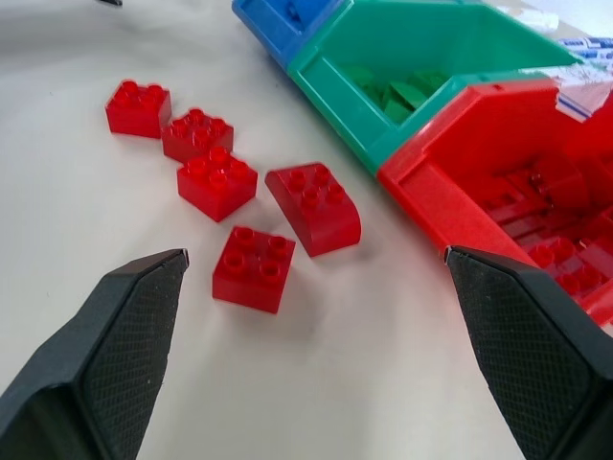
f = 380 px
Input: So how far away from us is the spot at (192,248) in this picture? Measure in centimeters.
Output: Roughly 19.4 cm.
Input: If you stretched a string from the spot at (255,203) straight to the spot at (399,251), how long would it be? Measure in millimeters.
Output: Roughly 89 mm.
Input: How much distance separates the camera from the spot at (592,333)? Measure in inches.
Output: Roughly 2.4 in.
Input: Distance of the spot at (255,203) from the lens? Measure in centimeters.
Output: Roughly 22.3 cm.
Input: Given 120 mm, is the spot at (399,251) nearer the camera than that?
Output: No.
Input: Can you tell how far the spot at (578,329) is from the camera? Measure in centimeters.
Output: Roughly 6.1 cm.
